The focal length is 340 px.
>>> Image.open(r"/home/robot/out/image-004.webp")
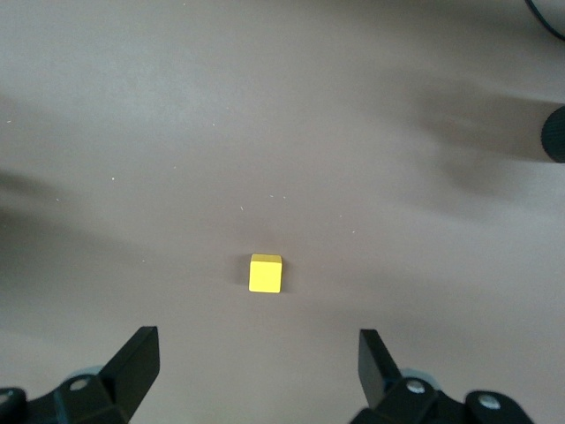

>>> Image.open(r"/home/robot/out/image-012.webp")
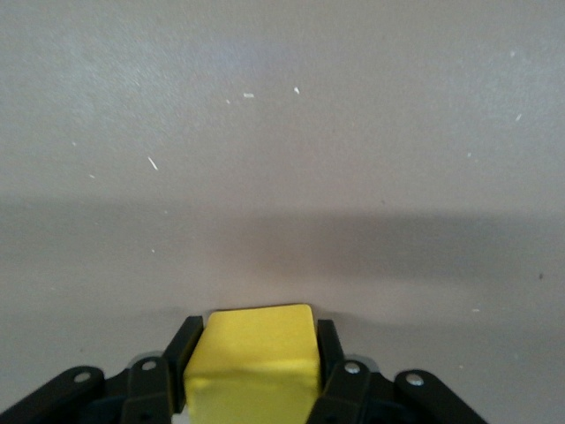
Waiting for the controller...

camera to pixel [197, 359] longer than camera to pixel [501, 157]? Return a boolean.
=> false
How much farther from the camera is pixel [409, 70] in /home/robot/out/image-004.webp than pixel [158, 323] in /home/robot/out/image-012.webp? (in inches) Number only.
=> 14.5
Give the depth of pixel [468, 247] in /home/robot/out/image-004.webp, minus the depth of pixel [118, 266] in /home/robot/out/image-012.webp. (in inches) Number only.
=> 16.5
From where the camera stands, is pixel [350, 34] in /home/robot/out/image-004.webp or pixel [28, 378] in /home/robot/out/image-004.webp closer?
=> pixel [350, 34] in /home/robot/out/image-004.webp
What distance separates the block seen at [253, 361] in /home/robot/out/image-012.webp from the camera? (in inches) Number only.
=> 4.9
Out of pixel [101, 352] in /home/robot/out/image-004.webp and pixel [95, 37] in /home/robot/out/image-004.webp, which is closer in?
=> pixel [95, 37] in /home/robot/out/image-004.webp
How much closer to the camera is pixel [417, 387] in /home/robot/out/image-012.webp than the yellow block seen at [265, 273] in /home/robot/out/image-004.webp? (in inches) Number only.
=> 17.3
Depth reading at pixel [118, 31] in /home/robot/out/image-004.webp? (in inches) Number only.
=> 20.8
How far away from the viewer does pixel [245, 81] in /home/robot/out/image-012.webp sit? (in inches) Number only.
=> 5.7
